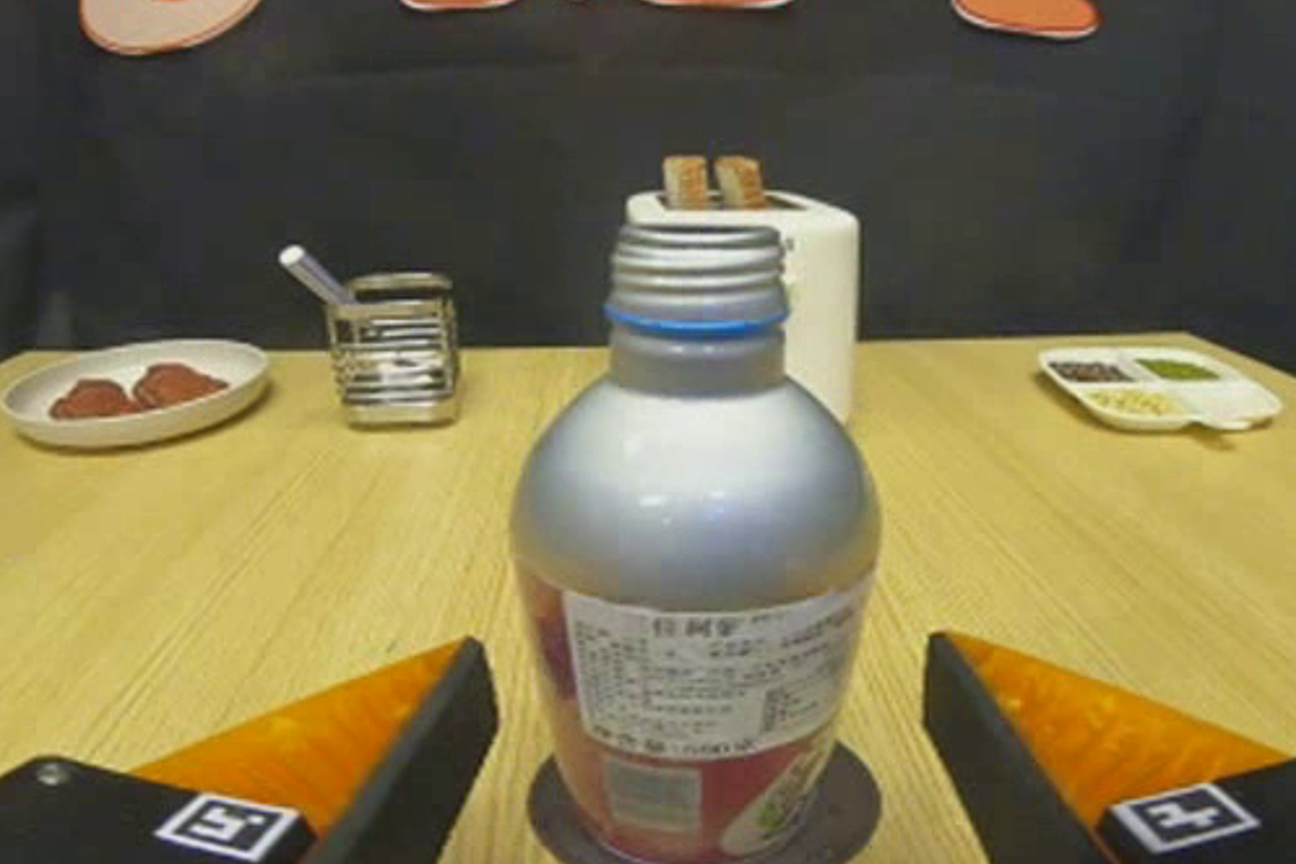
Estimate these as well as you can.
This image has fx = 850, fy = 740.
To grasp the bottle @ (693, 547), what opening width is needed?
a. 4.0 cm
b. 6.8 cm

b. 6.8 cm

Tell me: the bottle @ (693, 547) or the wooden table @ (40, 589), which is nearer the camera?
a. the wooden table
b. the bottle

b. the bottle

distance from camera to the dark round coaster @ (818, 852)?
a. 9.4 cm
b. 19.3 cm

b. 19.3 cm

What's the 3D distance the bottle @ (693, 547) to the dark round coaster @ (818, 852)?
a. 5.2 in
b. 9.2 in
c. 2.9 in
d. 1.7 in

a. 5.2 in

